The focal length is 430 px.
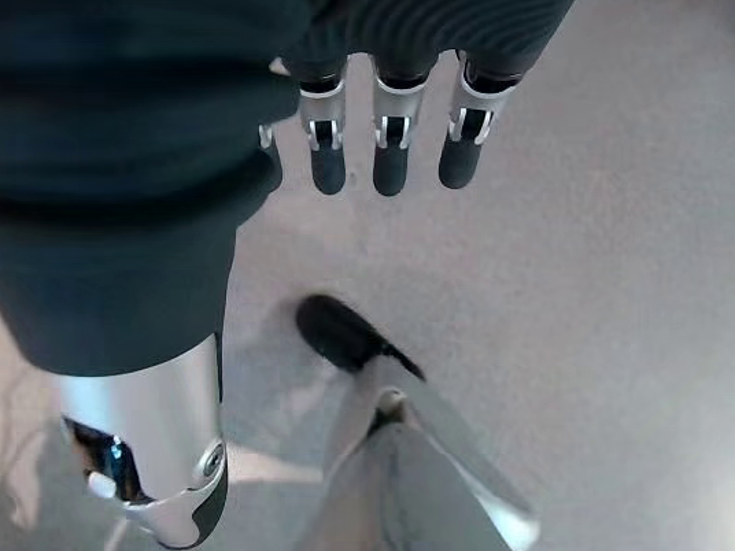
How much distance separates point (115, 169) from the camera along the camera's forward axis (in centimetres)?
5.8

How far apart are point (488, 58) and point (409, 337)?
1.568 feet

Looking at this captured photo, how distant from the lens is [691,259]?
2.102 feet

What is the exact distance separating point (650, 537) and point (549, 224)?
1.378ft

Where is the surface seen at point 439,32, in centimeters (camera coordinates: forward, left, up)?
(9.1, -1.5, 5.1)

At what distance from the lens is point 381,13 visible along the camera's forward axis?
8.5 cm

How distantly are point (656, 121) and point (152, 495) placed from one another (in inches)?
31.62

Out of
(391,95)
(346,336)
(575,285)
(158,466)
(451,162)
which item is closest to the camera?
(158,466)

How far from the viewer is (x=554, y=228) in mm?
619

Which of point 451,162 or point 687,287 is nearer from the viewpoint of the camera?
point 451,162

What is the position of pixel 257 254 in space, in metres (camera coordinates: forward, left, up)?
(0.563, 0.146, 0.028)

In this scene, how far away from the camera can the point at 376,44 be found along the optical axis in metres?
0.095

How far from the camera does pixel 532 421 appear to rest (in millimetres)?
567

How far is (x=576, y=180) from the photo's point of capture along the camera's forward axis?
63.7 cm

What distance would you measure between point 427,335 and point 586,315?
0.724 feet

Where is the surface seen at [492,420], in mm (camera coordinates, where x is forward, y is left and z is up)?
(561, -159, -184)

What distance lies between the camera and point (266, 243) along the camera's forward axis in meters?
0.566

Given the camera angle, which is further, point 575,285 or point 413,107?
point 575,285

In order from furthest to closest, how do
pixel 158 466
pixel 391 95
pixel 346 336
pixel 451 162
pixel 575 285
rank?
pixel 575 285
pixel 346 336
pixel 451 162
pixel 391 95
pixel 158 466

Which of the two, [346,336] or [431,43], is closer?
[431,43]

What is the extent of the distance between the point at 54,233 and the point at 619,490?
0.683 metres

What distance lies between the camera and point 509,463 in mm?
554

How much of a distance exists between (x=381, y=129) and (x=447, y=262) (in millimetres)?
431
